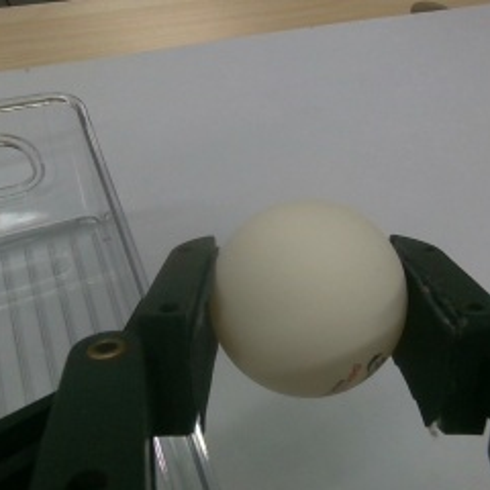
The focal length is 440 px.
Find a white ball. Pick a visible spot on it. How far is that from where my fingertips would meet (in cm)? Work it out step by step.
Where the fingertips would meet: at (297, 274), depth: about 11.4 cm
White ball: at (309, 299), depth: about 6.9 cm
Ahead = object depth - fingertip depth = 6.9 - 11.4 = -4.5 cm
Right of the fingertips: about -0.2 cm
Down from the fingertips: about 0.1 cm
Total distance = sqrt(ahead^2 + right^2 + down^2) = sqrt((-4.5)^2 + (-0.2)^2 + 0.1^2) = 4.5 cm
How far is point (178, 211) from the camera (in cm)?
22.9
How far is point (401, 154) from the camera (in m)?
0.28
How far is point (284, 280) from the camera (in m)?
0.07
